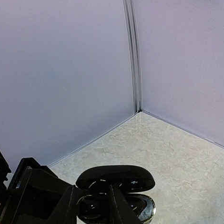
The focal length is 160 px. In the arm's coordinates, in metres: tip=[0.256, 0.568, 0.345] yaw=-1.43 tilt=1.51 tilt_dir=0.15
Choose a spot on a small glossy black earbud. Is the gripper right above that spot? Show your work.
Small glossy black earbud: pixel (93, 208)
Spot straight below the gripper: (95, 201)
Offset right in the image ≈ -0.002 m
Offset up in the image ≈ -0.006 m
Image right, in the arm's axes = (cos(yaw), sin(yaw)) = (cos(-1.43), sin(-1.43)) = (0.140, -0.990)
Image up, in the arm's axes = (-sin(yaw), cos(yaw)) = (0.990, 0.140)
Move = offset right × image right + offset up × image up = -0.002 × (0.140, -0.990) + (-0.006) × (0.990, 0.140) = (-0.006, 0.001) m
New position = tip + move = (0.256, 0.568) + (-0.006, 0.001) = (0.250, 0.569) m
Length of the move = √((-0.006)² + 0.001²) = 0.006 m
Lined up (within 0.02 m)? 0.006 < 0.02, so yes
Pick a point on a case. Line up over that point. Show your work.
Case: pixel (142, 210)
Spot straight below the gripper: (95, 201)
Offset right in the image ≈ 0.029 m
Offset up in the image ≈ -0.013 m
Image right, in the arm's axes = (cos(yaw), sin(yaw)) = (cos(-1.43), sin(-1.43)) = (0.140, -0.990)
Image up, in the arm's axes = (-sin(yaw), cos(yaw)) = (0.990, 0.140)
Move = offset right × image right + offset up × image up = 0.029 × (0.140, -0.990) + (-0.013) × (0.990, 0.140) = (-0.009, -0.031) m
New position = tip + move = (0.256, 0.568) + (-0.009, -0.031) = (0.247, 0.537) m
Length of the move = √((-0.009)² + (-0.031)²) = 0.032 m
Lined up already (within 0.02 m)? 0.032 ≥ 0.02, so no
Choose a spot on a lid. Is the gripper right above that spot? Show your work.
Lid: pixel (115, 176)
Spot straight below the gripper: (95, 201)
Offset right in the image ≈ 0.016 m
Offset up in the image ≈ 0.008 m
Image right, in the arm's axes = (cos(yaw), sin(yaw)) = (cos(-1.43), sin(-1.43)) = (0.140, -0.990)
Image up, in the arm's axes = (-sin(yaw), cos(yaw)) = (0.990, 0.140)
Move = offset right × image right + offset up × image up = 0.016 × (0.140, -0.990) + 0.008 × (0.990, 0.140) = (0.010, -0.015) m
New position = tip + move = (0.256, 0.568) + (0.010, -0.015) = (0.266, 0.553) m
Length of the move = √(0.010² + (-0.015)²) = 0.018 m
Lined up (within 0.02 m)? 0.018 < 0.02, so yes
